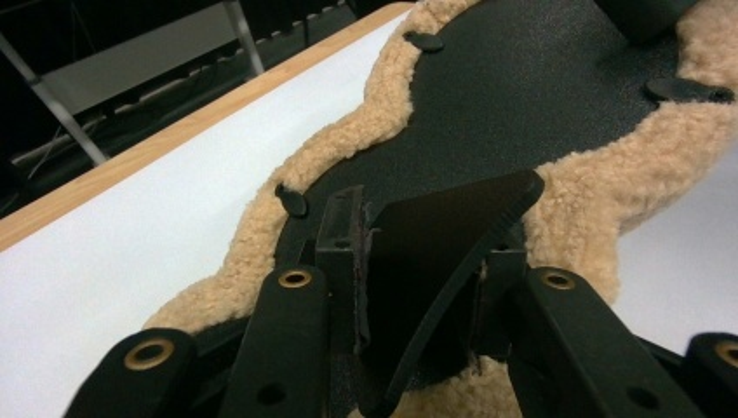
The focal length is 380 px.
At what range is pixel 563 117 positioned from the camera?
0.389ft

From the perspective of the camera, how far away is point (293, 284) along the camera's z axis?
6.9cm

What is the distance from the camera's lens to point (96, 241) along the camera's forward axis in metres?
0.266

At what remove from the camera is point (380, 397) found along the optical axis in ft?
0.228

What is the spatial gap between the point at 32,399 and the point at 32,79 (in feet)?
4.699

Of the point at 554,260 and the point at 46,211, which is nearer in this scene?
the point at 554,260

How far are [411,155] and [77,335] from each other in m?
0.216

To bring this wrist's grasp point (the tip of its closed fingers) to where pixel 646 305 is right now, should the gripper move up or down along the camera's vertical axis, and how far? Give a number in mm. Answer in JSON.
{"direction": "down", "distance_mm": 37}

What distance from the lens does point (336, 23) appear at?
2.089 m

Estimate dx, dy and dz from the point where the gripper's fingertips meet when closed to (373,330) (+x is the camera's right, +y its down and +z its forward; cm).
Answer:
(-0.9, 1.9, -3.2)

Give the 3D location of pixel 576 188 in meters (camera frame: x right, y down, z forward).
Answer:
(0.056, -0.005, 0.099)

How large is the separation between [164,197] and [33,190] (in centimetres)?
138.1

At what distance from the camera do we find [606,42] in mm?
128

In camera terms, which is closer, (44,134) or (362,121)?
(362,121)

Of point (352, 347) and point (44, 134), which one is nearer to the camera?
point (352, 347)

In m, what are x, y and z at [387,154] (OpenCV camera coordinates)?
(0.007, -0.019, 0.131)

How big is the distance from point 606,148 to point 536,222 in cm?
3.0

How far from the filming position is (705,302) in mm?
165

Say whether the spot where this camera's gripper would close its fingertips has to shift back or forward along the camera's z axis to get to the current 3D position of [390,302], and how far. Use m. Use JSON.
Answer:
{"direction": "back", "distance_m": 0.032}

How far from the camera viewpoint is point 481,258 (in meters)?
0.071

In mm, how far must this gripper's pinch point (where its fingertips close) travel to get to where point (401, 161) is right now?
27

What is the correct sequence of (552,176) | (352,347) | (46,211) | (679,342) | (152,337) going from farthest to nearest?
1. (46,211)
2. (679,342)
3. (552,176)
4. (352,347)
5. (152,337)

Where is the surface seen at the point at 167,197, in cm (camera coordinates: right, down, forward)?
(-15.3, -0.8, 28.8)

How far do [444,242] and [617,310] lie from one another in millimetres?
139

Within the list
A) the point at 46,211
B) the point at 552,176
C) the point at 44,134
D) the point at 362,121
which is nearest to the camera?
the point at 552,176

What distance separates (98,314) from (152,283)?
1.27 inches

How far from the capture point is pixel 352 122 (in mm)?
136
